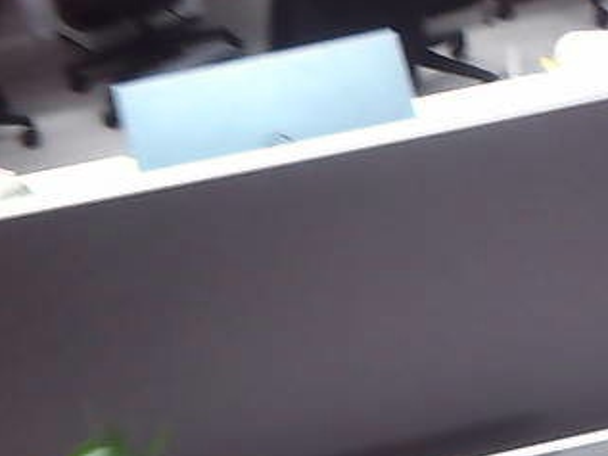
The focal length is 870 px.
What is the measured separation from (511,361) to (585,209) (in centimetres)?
14.0

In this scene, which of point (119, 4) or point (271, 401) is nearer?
point (271, 401)

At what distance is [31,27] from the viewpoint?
3918 mm

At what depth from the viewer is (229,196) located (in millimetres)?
545

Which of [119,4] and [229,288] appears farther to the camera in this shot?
[119,4]

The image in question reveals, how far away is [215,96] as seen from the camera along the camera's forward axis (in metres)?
1.068

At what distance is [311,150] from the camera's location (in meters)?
0.542

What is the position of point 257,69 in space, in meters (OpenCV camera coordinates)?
(-0.055, -0.191, 1.076)

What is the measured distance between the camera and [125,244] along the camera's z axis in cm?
55.4

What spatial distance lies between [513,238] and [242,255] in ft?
0.612

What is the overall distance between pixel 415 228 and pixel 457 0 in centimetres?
233.3

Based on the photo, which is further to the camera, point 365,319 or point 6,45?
point 6,45

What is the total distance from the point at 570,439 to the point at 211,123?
1.855ft

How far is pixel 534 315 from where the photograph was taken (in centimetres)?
64.0

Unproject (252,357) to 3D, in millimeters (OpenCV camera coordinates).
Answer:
(-37, 93, 623)

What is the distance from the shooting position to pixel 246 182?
542 millimetres

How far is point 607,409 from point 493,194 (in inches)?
10.12

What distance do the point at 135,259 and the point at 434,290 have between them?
0.208 meters

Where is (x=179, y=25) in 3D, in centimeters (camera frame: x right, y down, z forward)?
(-47.3, -76.9, 342.2)

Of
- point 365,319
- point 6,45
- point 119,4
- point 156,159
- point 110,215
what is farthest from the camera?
point 6,45

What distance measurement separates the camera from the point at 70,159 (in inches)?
119.28

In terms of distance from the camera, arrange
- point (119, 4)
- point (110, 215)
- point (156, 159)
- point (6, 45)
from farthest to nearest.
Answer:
point (6, 45), point (119, 4), point (156, 159), point (110, 215)

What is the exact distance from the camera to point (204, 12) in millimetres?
3734
